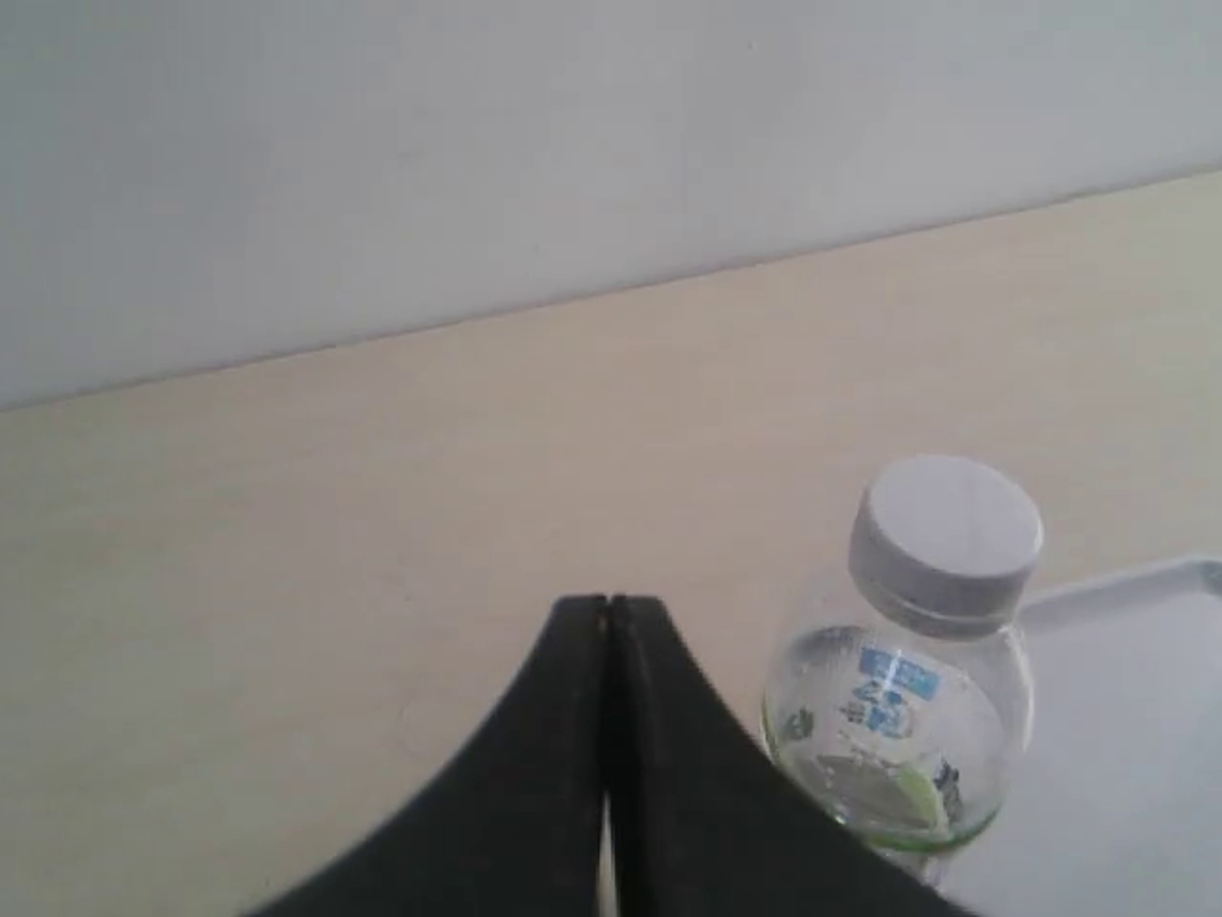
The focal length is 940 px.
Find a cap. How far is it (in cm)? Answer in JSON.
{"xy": [948, 535], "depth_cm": 20.9}
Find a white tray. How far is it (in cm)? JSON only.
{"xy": [1110, 822], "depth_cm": 39.2}
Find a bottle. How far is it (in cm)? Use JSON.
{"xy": [898, 692], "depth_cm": 25.0}
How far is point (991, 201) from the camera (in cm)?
78.2
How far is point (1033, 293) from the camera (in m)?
0.707
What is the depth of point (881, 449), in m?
0.572
